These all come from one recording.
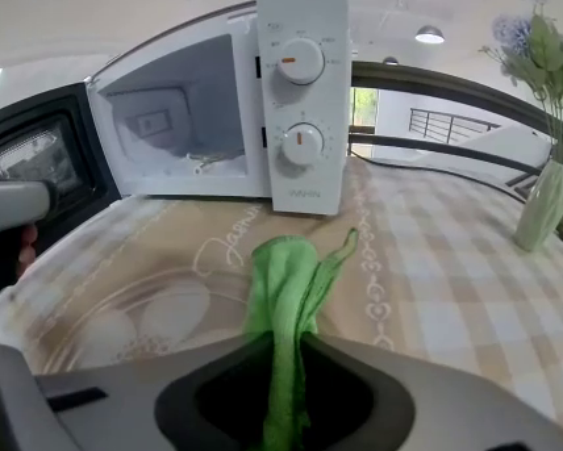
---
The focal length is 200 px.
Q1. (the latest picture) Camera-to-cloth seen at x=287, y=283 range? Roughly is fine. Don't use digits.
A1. one hundred ten millimetres

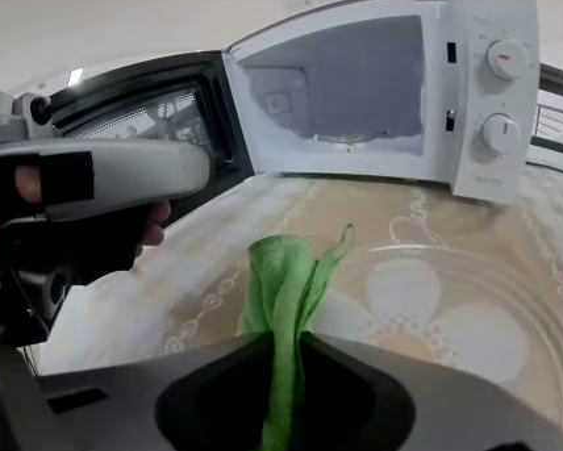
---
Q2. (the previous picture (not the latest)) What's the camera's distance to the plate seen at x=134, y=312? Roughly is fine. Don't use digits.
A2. one hundred forty-eight millimetres

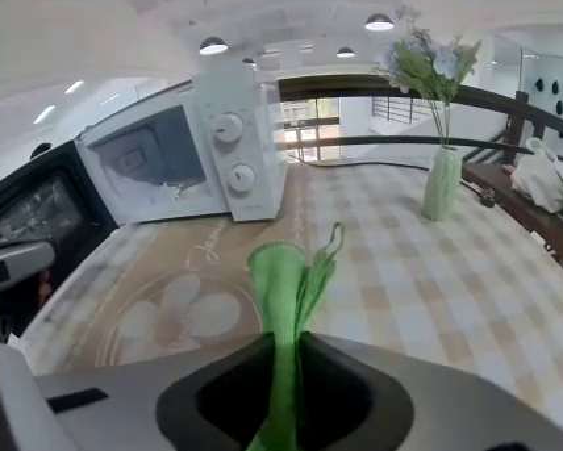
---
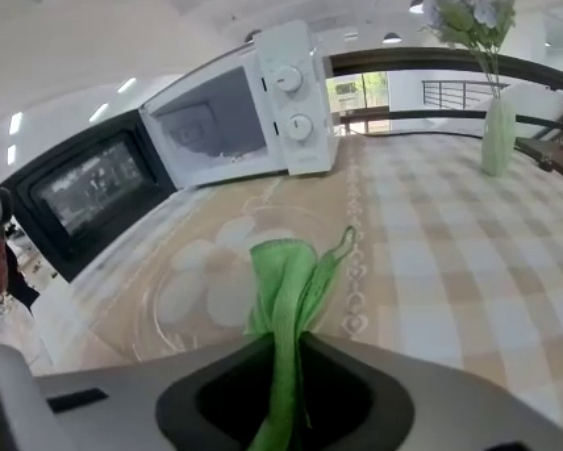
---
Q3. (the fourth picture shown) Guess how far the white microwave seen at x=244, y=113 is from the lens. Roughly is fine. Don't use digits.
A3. five hundred eighty-four millimetres

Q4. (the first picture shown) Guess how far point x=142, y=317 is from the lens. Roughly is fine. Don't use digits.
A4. one hundred forty-four millimetres

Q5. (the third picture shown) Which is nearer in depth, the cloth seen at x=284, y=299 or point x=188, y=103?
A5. the cloth seen at x=284, y=299

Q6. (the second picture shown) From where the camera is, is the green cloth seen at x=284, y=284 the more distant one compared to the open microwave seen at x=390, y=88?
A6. no

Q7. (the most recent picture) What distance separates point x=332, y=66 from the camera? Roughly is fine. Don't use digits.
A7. five hundred sixty-six millimetres

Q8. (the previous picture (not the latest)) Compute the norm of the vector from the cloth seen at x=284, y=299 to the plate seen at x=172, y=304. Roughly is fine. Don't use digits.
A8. two hundred twelve millimetres

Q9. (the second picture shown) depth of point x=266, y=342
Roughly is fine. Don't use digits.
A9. ninety-one millimetres

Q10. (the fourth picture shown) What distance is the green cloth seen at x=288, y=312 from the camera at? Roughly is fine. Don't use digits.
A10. one hundred two millimetres

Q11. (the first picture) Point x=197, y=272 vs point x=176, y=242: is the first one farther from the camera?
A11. no

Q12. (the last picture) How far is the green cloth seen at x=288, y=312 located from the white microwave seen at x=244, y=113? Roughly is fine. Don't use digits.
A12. six hundred thirty-nine millimetres

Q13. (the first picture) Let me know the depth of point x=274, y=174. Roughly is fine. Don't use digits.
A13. two hundred twenty-three millimetres

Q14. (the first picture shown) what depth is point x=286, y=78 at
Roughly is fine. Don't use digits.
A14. one hundred sixty-three millimetres

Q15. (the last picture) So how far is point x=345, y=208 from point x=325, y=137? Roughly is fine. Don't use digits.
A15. one hundred thirty-one millimetres

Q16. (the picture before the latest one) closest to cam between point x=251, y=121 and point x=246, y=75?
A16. point x=246, y=75

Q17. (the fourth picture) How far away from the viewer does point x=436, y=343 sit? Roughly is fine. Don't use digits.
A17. ninety-eight millimetres

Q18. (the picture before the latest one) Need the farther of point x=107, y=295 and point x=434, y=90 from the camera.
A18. point x=107, y=295

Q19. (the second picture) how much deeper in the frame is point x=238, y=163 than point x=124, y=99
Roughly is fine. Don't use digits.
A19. one hundred fifty-six millimetres

